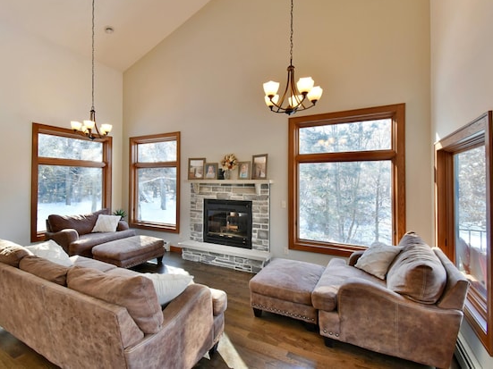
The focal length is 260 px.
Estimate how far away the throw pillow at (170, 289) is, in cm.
191.4
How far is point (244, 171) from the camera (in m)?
4.648
